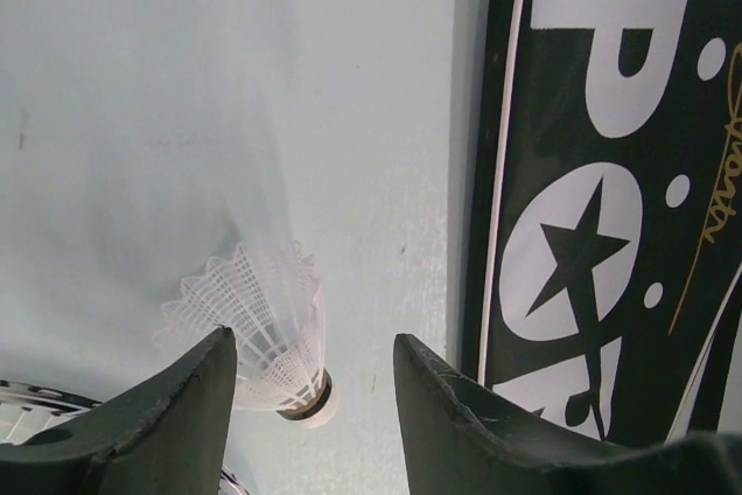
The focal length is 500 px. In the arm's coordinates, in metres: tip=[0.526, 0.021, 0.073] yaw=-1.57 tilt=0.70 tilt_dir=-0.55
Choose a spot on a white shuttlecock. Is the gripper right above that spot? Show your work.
White shuttlecock: at (254, 294)
Where the gripper would land: (255, 288)
Gap right in the picture ≈ 0.000 m
Gap up in the picture ≈ -0.002 m
Picture right, in the arm's axes = (cos(yaw), sin(yaw)) = (cos(-1.57), sin(-1.57)) = (0.001, -1.000)
Picture up, in the arm's axes = (-sin(yaw), cos(yaw)) = (1.000, 0.001)
Move = gap right × picture right + gap up × picture up = 0.000 × (0.001, -1.000) + (-0.002) × (1.000, 0.001) = (-0.002, 0.000) m
Goal = tip + move = (0.526, 0.021) + (-0.002, 0.000) = (0.524, 0.021) m
Distance to move = √((-0.002)² + 0.000²) = 0.002 m
Lined up (within 0.02 m)? 0.002 < 0.02, so yes
